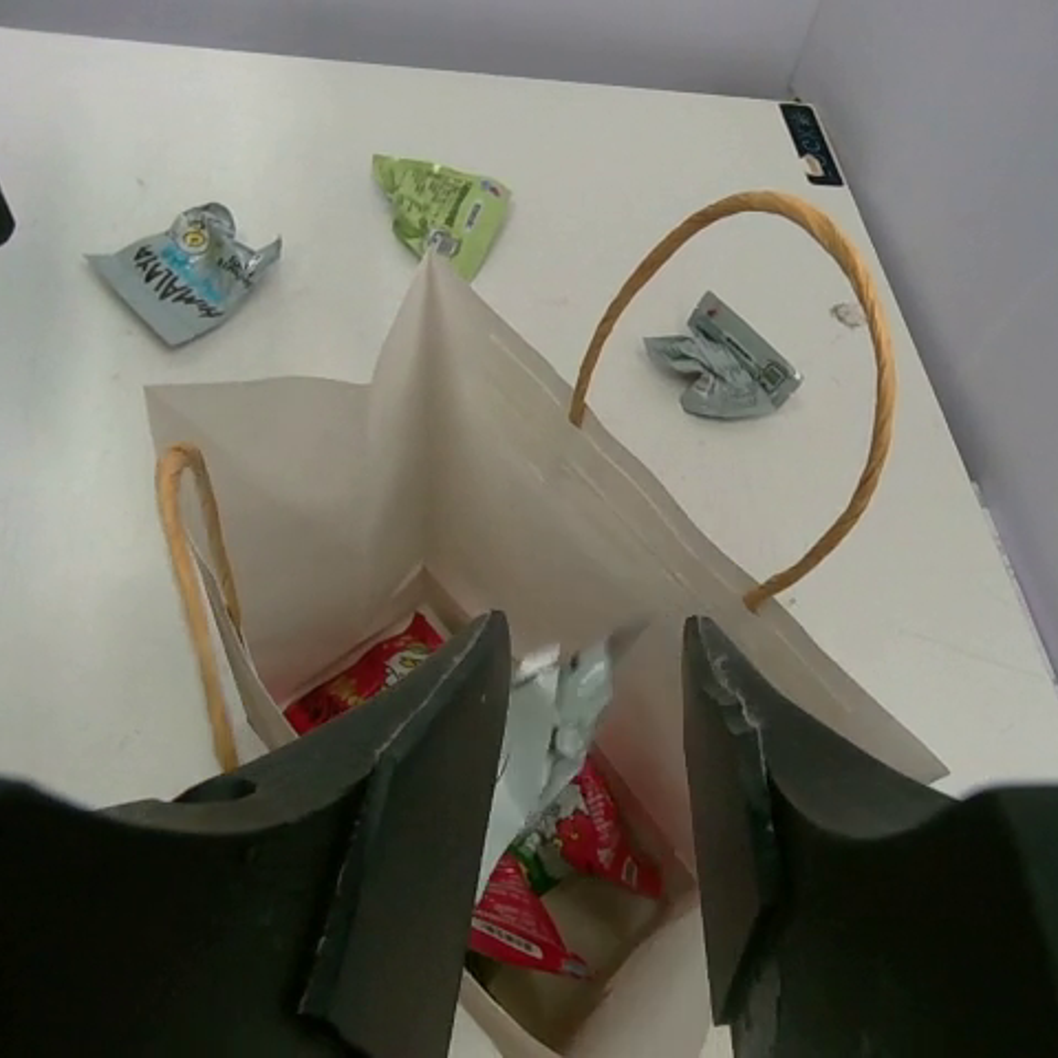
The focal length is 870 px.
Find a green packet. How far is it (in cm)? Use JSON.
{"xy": [450, 210], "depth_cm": 61.9}
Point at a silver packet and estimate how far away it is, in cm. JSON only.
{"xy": [181, 276], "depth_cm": 55.2}
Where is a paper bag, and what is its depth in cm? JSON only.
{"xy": [457, 486], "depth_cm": 34.4}
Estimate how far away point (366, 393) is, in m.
0.252
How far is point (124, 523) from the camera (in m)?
0.473
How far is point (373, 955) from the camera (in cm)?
7.5
